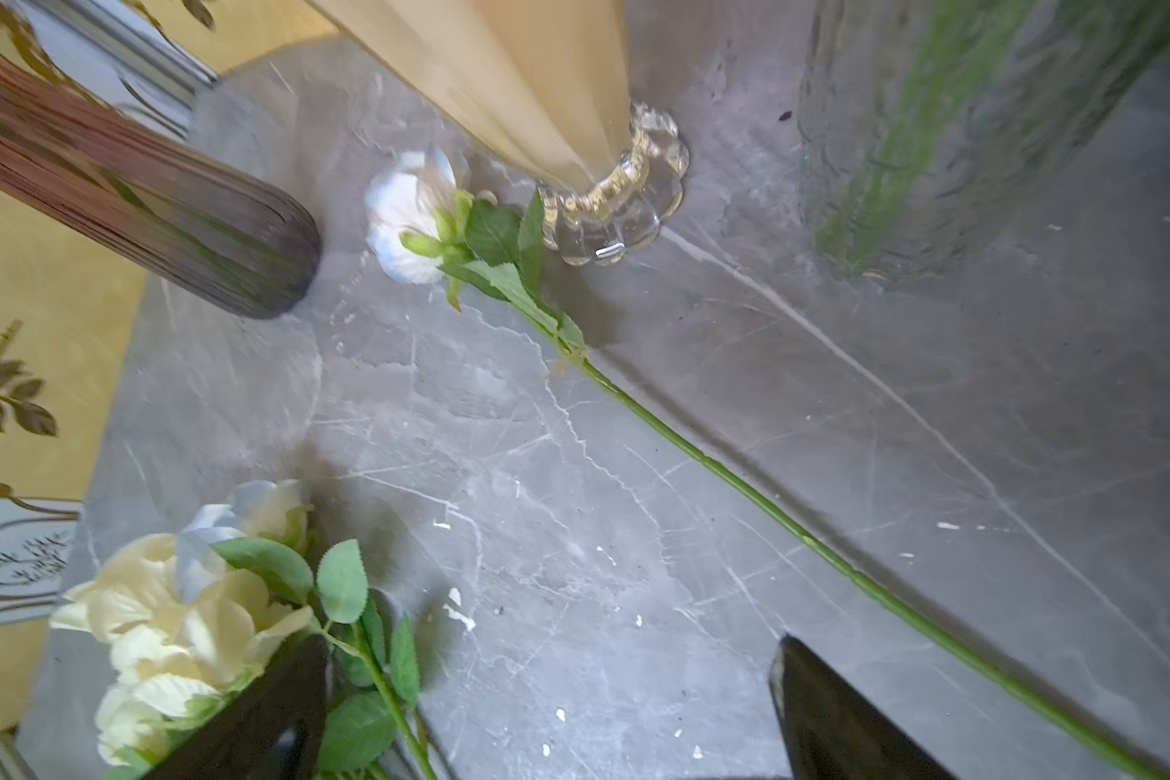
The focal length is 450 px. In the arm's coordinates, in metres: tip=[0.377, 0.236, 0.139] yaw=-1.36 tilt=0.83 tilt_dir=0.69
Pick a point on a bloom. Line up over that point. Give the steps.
Bloom: at (415, 190)
Spot straight below the gripper: (673, 588)
Error right in the picture ≈ -0.122 m
Error up in the picture ≈ 0.202 m
Picture right, in the arm's axes = (cos(yaw), sin(yaw)) = (cos(-1.36), sin(-1.36)) = (0.209, -0.978)
Picture up, in the arm's axes = (-sin(yaw), cos(yaw)) = (0.978, 0.209)
Move = error right · picture right + error up · picture up = -0.122 · (0.209, -0.978) + 0.202 · (0.978, 0.209) = (0.172, 0.162) m
Goal = tip + move = (0.377, 0.236) + (0.172, 0.162) = (0.549, 0.398) m
Length of the move = √(0.172² + 0.162²) = 0.236 m
Already lined up (within 0.02 m)? 0.236 ≥ 0.02, so no
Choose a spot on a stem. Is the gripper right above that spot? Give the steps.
Stem: at (357, 630)
Spot straight below the gripper: (673, 588)
Error right in the picture ≈ -0.191 m
Error up in the picture ≈ -0.033 m
Picture right, in the arm's axes = (cos(yaw), sin(yaw)) = (cos(-1.36), sin(-1.36)) = (0.209, -0.978)
Picture up, in the arm's axes = (-sin(yaw), cos(yaw)) = (0.978, 0.209)
Move = error right · picture right + error up · picture up = -0.191 · (0.209, -0.978) + (-0.033) · (0.978, 0.209) = (-0.072, 0.180) m
Goal = tip + move = (0.377, 0.236) + (-0.072, 0.180) = (0.305, 0.416) m
Length of the move = √((-0.072)² + 0.180²) = 0.194 m
Lined up (within 0.02 m)? 0.194 ≥ 0.02, so no
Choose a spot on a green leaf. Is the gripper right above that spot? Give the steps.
Green leaf: at (357, 727)
Spot straight below the gripper: (673, 588)
Error right in the picture ≈ -0.179 m
Error up in the picture ≈ -0.078 m
Picture right, in the arm's axes = (cos(yaw), sin(yaw)) = (cos(-1.36), sin(-1.36)) = (0.209, -0.978)
Picture up, in the arm's axes = (-sin(yaw), cos(yaw)) = (0.978, 0.209)
Move = error right · picture right + error up · picture up = -0.179 · (0.209, -0.978) + (-0.078) · (0.978, 0.209) = (-0.114, 0.159) m
Goal = tip + move = (0.377, 0.236) + (-0.114, 0.159) = (0.263, 0.395) m
Length of the move = √((-0.114)² + 0.159²) = 0.196 m
Lined up (within 0.02 m)? 0.196 ≥ 0.02, so no
